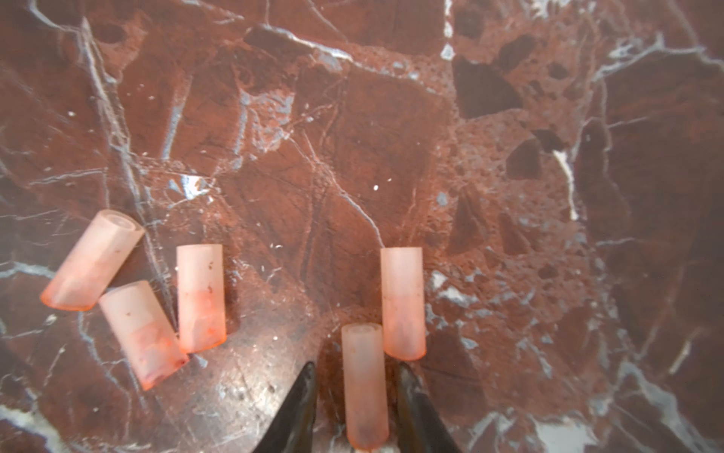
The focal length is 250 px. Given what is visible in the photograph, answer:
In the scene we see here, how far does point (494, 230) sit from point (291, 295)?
3.37 inches

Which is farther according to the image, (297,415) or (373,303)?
(373,303)

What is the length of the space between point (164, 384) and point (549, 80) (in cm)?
19.7

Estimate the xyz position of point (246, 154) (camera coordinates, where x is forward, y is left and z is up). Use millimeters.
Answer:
(109, 46, 30)

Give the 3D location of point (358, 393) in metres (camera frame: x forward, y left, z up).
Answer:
(0.095, -0.002, -0.057)

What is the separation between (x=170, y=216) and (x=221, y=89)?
5.6cm

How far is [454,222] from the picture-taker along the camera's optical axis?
0.339ft

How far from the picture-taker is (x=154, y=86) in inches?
4.47

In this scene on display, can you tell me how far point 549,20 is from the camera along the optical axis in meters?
0.108

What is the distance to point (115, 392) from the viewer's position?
10.4 centimetres

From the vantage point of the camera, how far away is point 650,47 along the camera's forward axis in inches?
4.13

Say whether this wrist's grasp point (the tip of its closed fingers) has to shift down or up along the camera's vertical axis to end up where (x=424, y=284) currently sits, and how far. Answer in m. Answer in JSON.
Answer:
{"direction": "up", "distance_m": 0.029}

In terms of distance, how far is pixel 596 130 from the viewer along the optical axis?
0.339ft

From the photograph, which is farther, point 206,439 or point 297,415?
point 206,439

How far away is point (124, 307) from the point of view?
9.4 centimetres

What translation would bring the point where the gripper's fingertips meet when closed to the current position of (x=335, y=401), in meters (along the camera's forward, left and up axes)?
(0.006, 0.006, -0.013)

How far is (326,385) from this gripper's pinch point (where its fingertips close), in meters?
0.014

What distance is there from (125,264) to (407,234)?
118mm

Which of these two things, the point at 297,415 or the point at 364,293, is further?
the point at 364,293

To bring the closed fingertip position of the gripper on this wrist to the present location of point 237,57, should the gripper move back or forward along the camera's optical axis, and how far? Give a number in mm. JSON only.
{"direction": "forward", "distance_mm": 19}

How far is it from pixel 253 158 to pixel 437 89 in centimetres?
8.3

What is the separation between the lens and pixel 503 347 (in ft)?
0.324

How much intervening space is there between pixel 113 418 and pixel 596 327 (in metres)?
0.195

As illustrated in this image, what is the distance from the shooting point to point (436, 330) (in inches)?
3.95

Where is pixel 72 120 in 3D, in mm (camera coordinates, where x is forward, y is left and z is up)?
(114, 126, 45)
